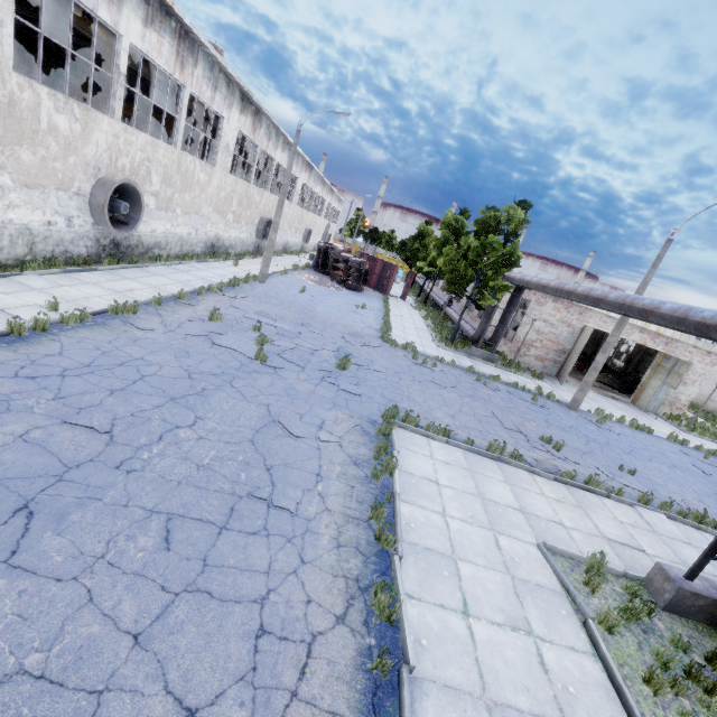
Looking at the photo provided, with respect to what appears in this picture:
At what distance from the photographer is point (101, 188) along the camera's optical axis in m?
13.2

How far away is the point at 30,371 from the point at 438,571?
27.3ft

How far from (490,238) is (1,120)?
66.5 ft

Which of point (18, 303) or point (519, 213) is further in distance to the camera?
point (519, 213)

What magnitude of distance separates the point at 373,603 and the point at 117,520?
3522 mm

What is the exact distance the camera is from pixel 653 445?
16.8 m

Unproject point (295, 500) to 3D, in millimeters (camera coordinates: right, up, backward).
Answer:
(-1061, -2377, -6012)

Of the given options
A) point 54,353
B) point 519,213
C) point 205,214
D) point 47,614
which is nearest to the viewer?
point 47,614

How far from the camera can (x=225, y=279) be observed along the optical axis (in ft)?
64.2

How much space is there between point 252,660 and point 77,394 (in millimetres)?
5697

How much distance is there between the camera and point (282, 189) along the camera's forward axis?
20156mm

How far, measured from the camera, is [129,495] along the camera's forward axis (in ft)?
16.7

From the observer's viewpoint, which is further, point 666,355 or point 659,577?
point 666,355

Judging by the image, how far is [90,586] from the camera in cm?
389

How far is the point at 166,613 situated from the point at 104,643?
56 cm

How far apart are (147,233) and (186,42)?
27.0 ft

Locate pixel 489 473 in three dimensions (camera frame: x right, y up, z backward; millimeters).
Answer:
(3325, -2925, -9133)

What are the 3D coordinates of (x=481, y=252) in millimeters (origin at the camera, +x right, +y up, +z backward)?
(6903, 5957, -20172)

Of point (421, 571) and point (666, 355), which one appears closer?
point (421, 571)

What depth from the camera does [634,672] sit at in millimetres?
5121

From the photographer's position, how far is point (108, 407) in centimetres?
670

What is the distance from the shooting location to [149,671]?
3.40 meters

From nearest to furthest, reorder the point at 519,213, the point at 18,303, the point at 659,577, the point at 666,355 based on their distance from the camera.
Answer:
the point at 659,577 < the point at 18,303 < the point at 519,213 < the point at 666,355
